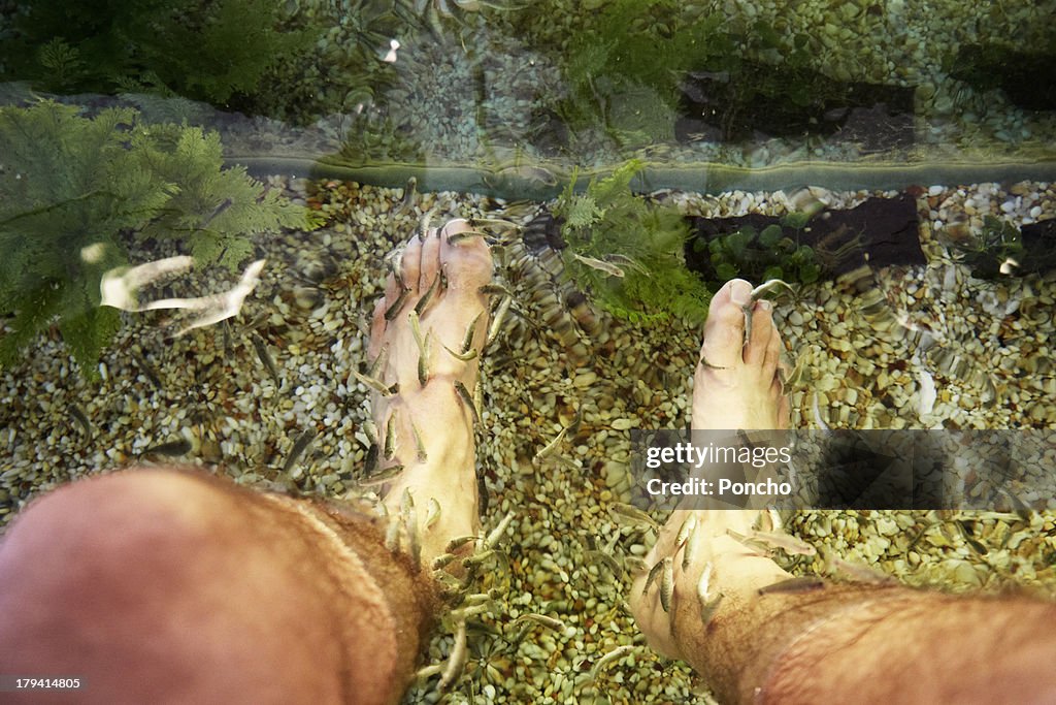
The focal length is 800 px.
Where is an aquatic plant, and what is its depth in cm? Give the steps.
Position in the image: (629, 252)
Endpoints: (570, 180), (693, 321)
Span in pixels = √((693 - 570)² + (321 - 180)²) = 187 px
Actual span ≈ 13.0 cm
Distance = focal length × actual span / span in pixels = 800 × 13.0 / 187 = 55.6 cm
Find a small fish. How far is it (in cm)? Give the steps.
Position in the image: (785, 543)
Endpoints: (752, 533), (817, 553)
Span in pixels = √((817 - 752)² + (553 - 533)²) = 68 px
Actual span ≈ 4.3 cm
Distance = focal length × actual span / span in pixels = 800 × 4.3 / 68 = 50.6 cm
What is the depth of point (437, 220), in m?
0.561
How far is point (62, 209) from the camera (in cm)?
50.5
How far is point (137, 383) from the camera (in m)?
0.527
